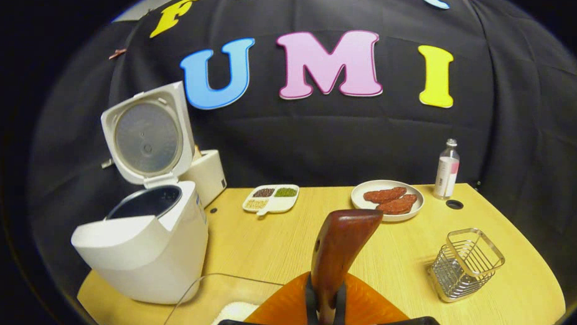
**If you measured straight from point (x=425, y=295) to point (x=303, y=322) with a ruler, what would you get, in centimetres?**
About 28.9 centimetres.

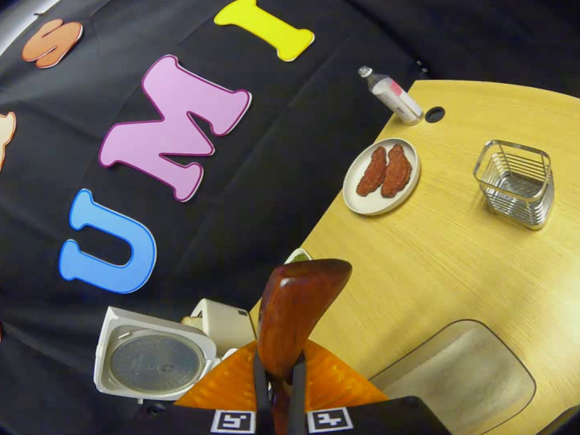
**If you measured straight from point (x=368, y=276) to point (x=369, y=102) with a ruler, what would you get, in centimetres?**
About 62.8 centimetres.

